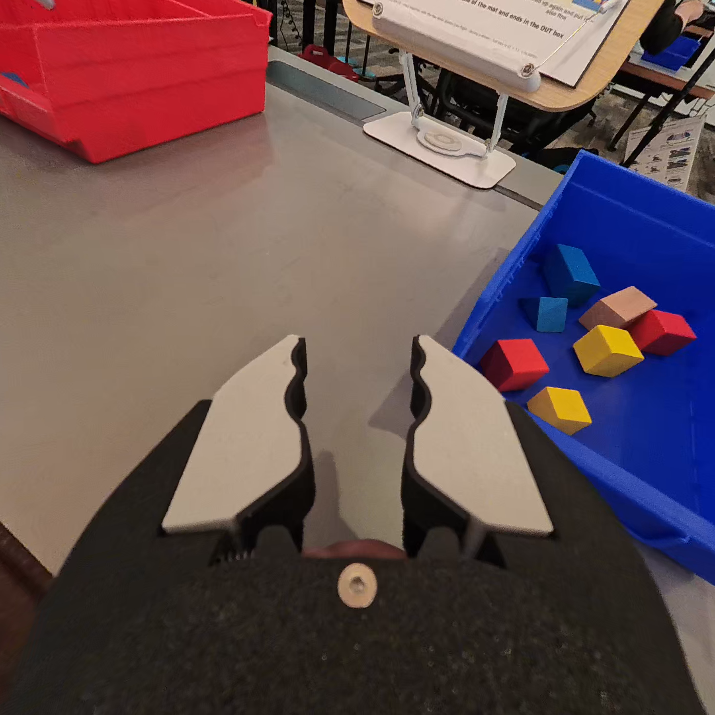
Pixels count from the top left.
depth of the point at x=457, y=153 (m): 0.506
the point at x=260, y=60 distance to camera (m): 0.427
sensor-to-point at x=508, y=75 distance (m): 0.350
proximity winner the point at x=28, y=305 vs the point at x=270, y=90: point at x=28, y=305
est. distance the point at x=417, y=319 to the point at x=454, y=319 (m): 0.036
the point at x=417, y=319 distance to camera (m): 0.280
